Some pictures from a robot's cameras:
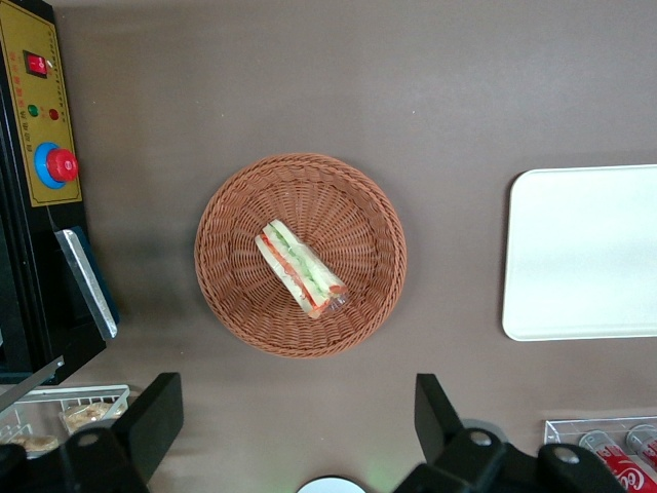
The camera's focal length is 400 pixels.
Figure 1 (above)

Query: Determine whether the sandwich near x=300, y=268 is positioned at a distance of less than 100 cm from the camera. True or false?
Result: True.
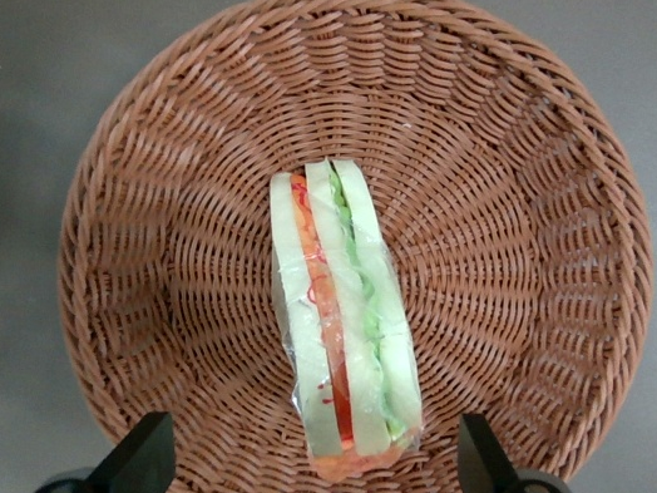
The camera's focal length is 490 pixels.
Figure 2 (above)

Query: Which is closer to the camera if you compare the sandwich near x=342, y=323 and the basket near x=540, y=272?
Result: sandwich
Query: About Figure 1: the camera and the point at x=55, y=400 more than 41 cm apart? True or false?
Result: True.
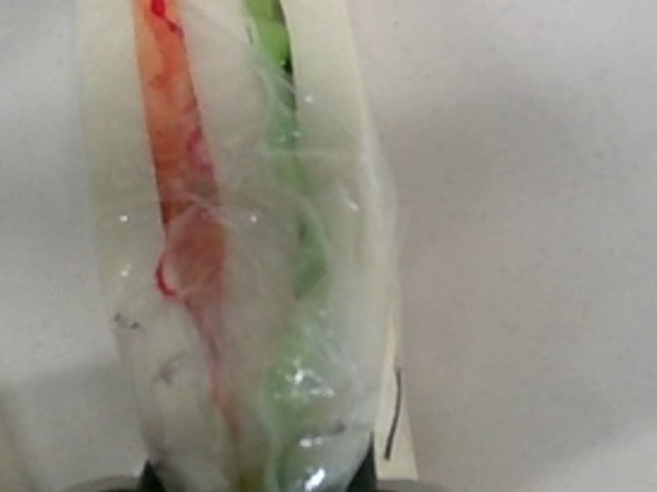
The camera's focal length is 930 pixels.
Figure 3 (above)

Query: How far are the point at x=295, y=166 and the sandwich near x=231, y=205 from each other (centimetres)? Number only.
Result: 1.2
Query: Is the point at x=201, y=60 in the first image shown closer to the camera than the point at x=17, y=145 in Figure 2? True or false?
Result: False.
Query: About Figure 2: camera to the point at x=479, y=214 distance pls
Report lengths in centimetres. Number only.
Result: 26.8
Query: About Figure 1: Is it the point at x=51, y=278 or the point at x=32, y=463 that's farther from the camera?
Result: point at x=51, y=278
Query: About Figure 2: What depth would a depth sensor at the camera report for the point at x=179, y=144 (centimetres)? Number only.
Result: 26.8
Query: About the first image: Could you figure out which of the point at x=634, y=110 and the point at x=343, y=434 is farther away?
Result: point at x=343, y=434
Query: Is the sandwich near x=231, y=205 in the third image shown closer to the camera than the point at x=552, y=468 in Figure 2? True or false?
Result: True.
